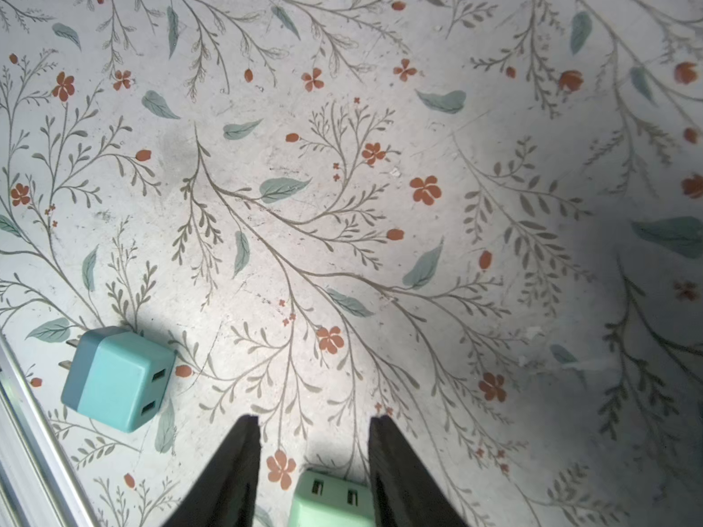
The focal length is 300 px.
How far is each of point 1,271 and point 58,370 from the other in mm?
79

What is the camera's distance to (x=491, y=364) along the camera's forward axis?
0.168 m

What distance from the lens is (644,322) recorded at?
0.168 meters

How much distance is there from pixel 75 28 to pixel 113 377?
0.755 feet

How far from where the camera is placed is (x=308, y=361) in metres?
0.172

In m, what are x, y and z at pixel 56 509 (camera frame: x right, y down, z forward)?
(-0.185, 0.145, 0.171)

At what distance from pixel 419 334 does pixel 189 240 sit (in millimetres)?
148

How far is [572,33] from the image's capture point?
17.8 cm

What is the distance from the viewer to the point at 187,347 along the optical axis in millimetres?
174

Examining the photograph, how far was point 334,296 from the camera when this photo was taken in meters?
0.174

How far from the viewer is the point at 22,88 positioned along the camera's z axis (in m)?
0.191

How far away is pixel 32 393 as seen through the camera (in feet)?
0.576

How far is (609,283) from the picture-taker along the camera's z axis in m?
0.169

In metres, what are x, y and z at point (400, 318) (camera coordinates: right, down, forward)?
(0.026, 0.028, 0.172)

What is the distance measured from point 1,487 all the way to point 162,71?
0.276 m

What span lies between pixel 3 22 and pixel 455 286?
1.201 ft

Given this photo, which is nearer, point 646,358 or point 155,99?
point 646,358

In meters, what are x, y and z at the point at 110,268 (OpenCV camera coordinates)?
(-0.157, 0.003, 0.180)

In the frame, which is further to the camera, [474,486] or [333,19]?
[333,19]

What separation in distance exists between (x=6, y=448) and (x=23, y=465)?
0.054 feet
